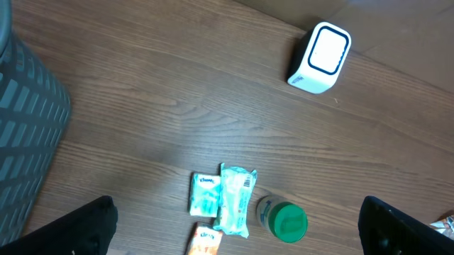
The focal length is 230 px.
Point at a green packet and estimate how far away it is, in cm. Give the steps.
Pixel: (238, 180)
Edge pixels: (229, 234), (239, 167)
Size in pixels = √((239 − 229)² + (234 − 167)²) = 68 px
Actual size ≈ 12.4 cm
Depth = focal length × actual size / size in pixels = 230 × 12.4 / 68 = 41.9 cm
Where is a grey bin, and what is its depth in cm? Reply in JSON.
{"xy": [35, 103], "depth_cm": 26.3}
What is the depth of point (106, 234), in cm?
8.9
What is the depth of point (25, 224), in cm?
36.4
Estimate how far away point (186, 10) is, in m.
0.473
